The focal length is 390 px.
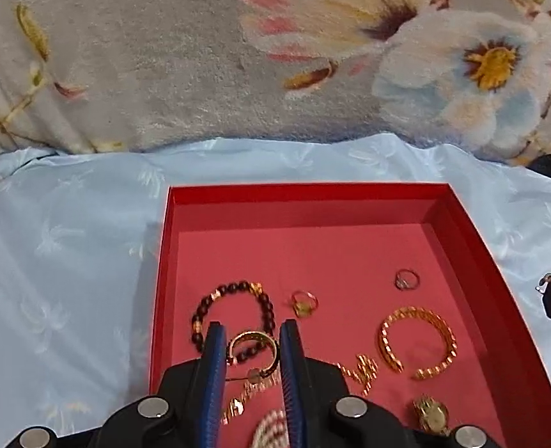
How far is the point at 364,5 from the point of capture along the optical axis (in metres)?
0.315

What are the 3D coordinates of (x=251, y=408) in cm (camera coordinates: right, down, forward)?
(-1.4, 11.4, 22.5)

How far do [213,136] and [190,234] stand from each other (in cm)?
15.5

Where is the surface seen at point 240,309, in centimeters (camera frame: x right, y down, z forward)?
(-2.5, 6.1, 27.7)

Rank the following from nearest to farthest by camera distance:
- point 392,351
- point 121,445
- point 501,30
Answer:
point 121,445
point 392,351
point 501,30

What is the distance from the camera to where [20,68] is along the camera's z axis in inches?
13.48

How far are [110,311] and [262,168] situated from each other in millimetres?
212

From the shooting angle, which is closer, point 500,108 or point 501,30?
point 501,30

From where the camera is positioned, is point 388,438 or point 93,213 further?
point 93,213

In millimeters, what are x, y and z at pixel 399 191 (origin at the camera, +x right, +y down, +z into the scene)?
(107, -28, 328)

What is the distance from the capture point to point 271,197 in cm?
31.7

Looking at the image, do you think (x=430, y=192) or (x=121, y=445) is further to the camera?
(x=430, y=192)

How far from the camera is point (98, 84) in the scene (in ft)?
1.207

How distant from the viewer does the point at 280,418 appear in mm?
215

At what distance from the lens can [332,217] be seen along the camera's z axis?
33.8 centimetres

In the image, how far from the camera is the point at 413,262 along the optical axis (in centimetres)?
32.4

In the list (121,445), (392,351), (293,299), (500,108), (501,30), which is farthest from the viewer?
(500,108)

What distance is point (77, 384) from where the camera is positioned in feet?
0.730

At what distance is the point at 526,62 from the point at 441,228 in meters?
0.218

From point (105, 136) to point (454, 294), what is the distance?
15.78 inches

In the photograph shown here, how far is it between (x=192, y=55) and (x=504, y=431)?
1.376 ft

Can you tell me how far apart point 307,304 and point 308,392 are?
20.0 cm

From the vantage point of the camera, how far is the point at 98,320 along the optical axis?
0.261 metres
